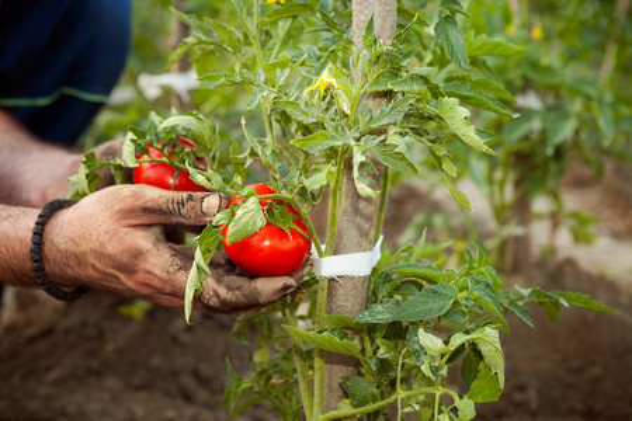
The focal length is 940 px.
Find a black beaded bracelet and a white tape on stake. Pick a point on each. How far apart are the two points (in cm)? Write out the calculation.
Black beaded bracelet: pixel (38, 253), depth ≈ 76.1 cm
White tape on stake: pixel (347, 263), depth ≈ 69.2 cm
Difference across the image ≈ 24.8 cm
Depth difference = 76.1 − 69.2 = 6.9 cm
Straight-line distance = √(difference across the image² + depth difference²) = √(24.8² + 6.9²) = 25.7 cm
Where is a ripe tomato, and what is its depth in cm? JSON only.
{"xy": [270, 244], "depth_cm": 65.9}
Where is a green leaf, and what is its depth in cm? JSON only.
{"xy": [201, 265], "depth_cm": 62.0}
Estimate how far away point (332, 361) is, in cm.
72.0
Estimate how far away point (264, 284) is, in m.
0.663
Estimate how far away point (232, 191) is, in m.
0.647
